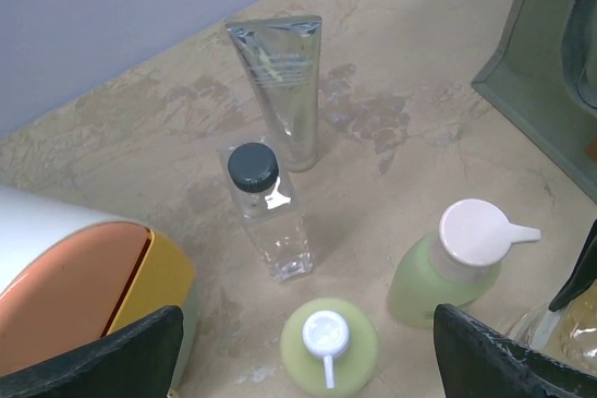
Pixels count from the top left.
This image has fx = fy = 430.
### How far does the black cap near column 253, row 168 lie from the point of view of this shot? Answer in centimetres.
It's roughly 30.3 cm from the lens.

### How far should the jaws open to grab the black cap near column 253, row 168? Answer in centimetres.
Approximately 3.6 cm.

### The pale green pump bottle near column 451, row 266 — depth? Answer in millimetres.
That's 287 mm.

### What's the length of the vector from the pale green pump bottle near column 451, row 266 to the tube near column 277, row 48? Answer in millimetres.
226 mm or so.

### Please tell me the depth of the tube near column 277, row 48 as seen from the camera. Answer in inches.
13.7 in or so.

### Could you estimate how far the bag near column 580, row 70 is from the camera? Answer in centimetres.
Roughly 36.2 cm.

